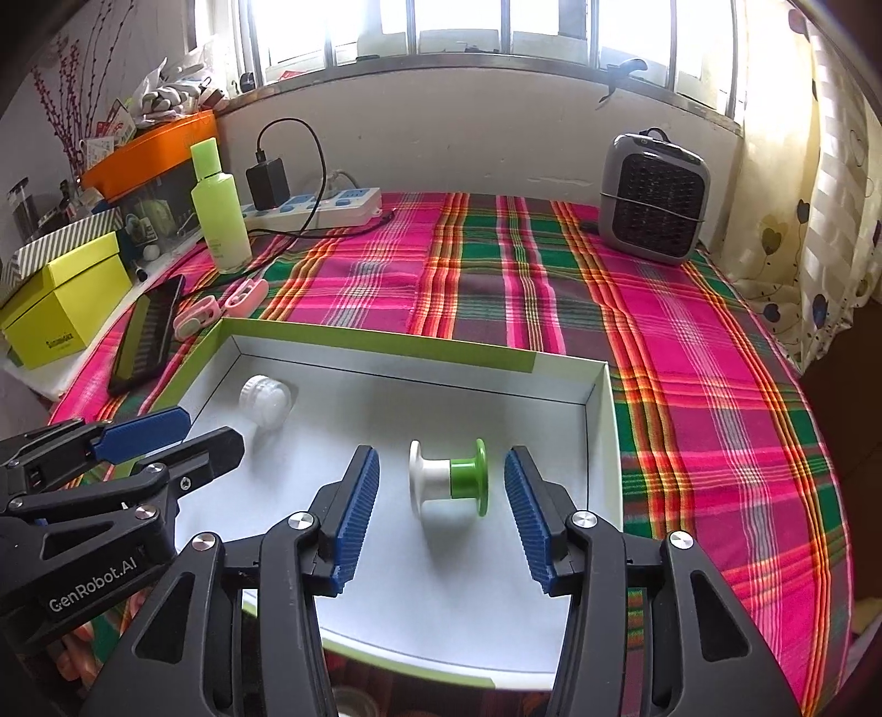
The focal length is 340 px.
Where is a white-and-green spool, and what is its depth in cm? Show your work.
Position in the image: (450, 479)
Edge pixels: (409, 481), (488, 478)
Span in the image = √((488 - 409)² + (481 - 478)²) = 79 px
Actual span ≈ 3.1 cm
Distance = focal length · actual span / span in the image = 340 · 3.1 / 79 = 13.3 cm
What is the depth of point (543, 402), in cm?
18.3
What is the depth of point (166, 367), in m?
0.22
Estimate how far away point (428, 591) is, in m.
0.12
